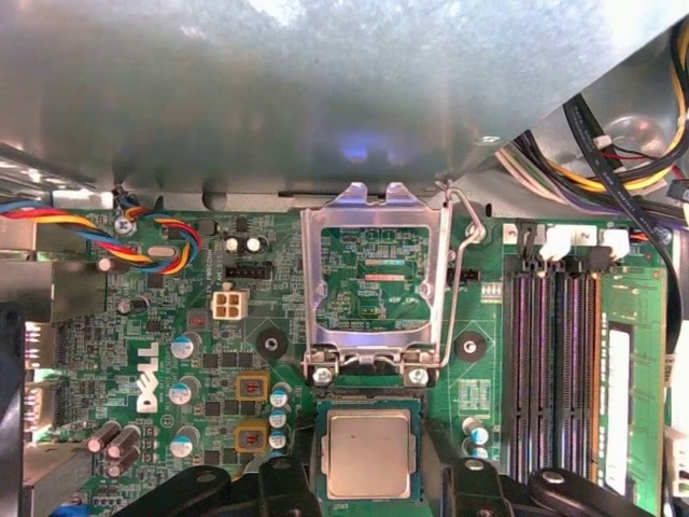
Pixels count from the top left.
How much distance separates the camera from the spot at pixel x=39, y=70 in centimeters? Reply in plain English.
Depth: 6.5 cm.

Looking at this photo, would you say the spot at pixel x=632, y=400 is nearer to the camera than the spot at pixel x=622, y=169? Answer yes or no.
Yes

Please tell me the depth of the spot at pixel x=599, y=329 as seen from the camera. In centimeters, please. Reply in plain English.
Looks like 15.4 cm.

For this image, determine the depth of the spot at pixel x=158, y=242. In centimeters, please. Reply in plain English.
Its depth is about 16.0 cm.

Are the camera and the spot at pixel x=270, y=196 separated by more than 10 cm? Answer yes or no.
Yes

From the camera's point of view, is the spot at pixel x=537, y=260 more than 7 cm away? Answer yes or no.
Yes

